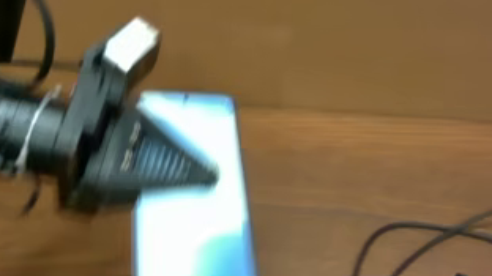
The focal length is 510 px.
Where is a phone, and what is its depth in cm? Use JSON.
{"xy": [196, 270], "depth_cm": 30.1}
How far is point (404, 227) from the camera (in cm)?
52.0
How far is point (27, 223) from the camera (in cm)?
59.3
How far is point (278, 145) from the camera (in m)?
0.63
